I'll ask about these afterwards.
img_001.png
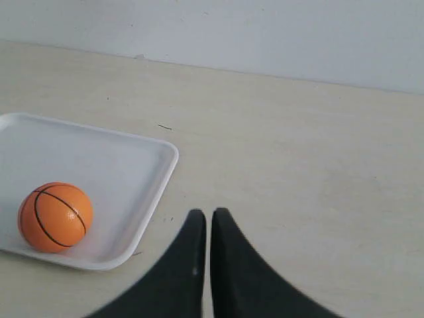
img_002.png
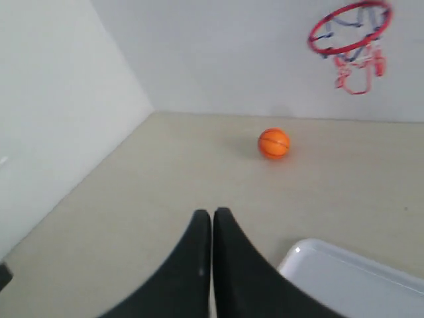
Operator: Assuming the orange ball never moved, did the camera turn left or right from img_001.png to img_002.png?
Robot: left
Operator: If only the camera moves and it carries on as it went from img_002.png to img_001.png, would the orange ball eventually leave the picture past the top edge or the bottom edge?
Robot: the bottom edge
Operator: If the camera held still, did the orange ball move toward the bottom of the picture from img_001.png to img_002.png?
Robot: no
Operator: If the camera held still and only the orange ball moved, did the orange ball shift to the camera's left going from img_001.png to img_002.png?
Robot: no
